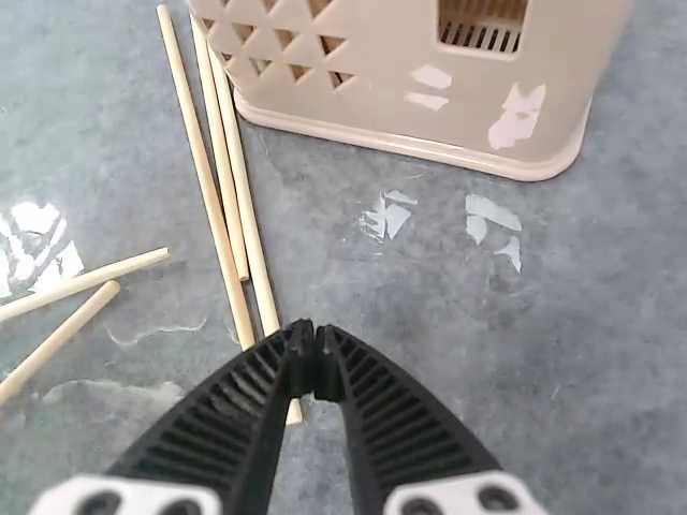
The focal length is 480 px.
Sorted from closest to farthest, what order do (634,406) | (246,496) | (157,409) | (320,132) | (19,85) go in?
(246,496)
(634,406)
(157,409)
(320,132)
(19,85)

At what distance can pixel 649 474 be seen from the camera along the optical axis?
0.143m

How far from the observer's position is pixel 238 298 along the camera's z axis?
0.180 m

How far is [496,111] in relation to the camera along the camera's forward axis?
16.0 centimetres

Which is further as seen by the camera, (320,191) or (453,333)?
(320,191)

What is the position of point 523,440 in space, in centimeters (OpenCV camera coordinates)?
(5.3, 5.7, 15.2)

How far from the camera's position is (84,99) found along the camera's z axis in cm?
23.9

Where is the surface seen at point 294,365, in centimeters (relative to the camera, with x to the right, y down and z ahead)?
(-1.4, 2.6, 11.7)

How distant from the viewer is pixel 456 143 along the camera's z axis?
0.605 ft

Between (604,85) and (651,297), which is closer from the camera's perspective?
(651,297)

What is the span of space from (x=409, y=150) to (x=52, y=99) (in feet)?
0.604

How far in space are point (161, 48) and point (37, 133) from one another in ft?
0.240

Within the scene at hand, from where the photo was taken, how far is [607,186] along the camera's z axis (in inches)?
7.04

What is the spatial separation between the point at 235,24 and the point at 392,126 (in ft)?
0.215

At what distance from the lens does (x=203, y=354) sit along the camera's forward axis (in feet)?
0.588

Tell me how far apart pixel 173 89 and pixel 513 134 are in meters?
0.159

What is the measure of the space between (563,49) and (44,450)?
0.213m

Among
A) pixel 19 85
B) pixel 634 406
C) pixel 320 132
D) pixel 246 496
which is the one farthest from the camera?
pixel 19 85

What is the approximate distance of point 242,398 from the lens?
0.099 m

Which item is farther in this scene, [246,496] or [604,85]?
[604,85]

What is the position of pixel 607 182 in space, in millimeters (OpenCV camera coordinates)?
(93, -28, 179)

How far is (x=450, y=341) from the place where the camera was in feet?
0.547

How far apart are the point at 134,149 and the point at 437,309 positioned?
15.4cm
